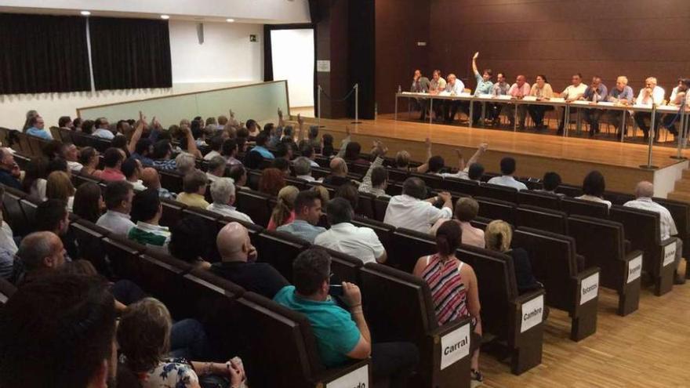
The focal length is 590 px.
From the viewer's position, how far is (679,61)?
11820 millimetres

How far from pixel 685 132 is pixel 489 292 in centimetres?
728

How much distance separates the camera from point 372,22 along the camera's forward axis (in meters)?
13.6

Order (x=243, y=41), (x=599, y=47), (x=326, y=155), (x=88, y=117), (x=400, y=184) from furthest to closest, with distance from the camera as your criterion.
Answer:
1. (x=243, y=41)
2. (x=599, y=47)
3. (x=88, y=117)
4. (x=326, y=155)
5. (x=400, y=184)

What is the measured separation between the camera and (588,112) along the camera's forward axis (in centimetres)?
1086

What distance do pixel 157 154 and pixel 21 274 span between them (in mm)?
3811

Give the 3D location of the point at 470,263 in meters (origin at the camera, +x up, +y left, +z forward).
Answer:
(-0.42, -0.75, 3.56)

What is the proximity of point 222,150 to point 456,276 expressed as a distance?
441 cm

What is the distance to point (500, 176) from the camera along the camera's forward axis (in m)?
6.37

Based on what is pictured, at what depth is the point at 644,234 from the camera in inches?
192

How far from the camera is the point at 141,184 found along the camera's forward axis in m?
5.23

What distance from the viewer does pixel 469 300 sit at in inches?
129

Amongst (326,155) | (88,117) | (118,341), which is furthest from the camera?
(88,117)

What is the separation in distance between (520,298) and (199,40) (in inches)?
506

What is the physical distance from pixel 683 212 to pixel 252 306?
4.53 meters

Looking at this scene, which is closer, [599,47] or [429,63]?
[599,47]

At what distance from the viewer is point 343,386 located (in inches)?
96.8

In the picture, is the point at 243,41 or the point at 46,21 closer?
the point at 46,21

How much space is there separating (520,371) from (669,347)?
1.16 m

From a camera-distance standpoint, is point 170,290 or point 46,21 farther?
point 46,21

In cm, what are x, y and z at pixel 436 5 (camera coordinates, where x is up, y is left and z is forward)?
(494, -239, 1553)

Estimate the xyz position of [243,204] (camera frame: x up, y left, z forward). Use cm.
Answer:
(-9, 87, 507)

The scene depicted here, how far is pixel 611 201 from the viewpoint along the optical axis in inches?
236
